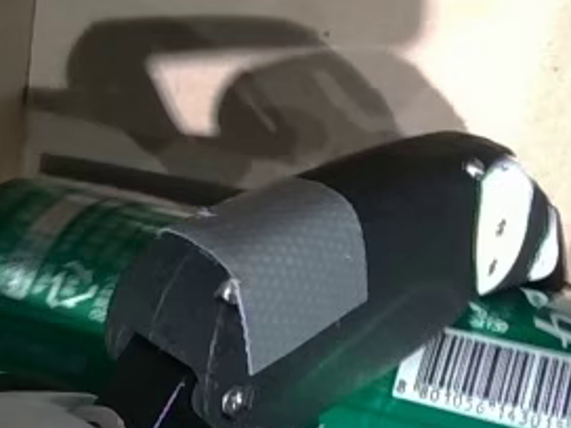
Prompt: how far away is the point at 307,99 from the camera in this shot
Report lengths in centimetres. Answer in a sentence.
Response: The camera sees the point at 307,99 at a depth of 24.0 centimetres.

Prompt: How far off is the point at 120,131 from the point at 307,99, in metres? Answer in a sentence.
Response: Measured point to point, the point at 307,99 and the point at 120,131 are 0.053 metres apart.

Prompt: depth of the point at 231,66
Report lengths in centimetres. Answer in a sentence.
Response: The camera is separated from the point at 231,66 by 23.4 centimetres.

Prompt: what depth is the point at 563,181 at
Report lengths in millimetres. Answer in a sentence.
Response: From the viewpoint of this photo, the point at 563,181 is 251 millimetres away.

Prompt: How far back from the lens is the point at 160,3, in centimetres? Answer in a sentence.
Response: The point at 160,3 is at a depth of 22.6 centimetres.

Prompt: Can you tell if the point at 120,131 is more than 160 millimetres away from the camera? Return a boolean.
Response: true

